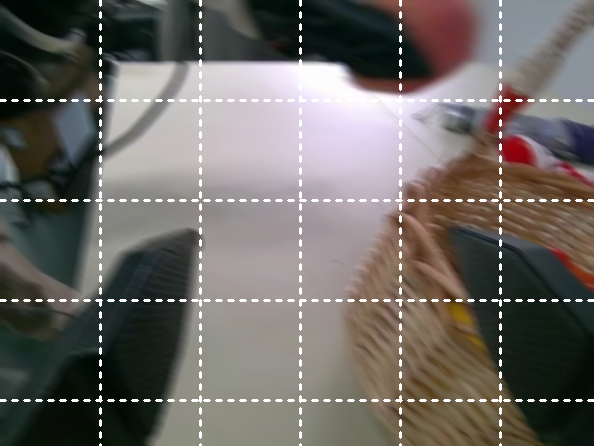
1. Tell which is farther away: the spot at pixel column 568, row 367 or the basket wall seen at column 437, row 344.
The basket wall seen at column 437, row 344
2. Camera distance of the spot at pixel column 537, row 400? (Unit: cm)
6.6 centimetres
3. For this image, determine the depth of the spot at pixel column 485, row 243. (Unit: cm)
8.4 centimetres
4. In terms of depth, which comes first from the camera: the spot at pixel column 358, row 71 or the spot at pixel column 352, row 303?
The spot at pixel column 358, row 71
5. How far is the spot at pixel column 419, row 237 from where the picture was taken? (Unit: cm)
17.4 centimetres
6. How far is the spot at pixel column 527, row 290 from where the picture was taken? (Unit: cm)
6.9 centimetres
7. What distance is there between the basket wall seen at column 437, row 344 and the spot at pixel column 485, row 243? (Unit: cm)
8.5 centimetres
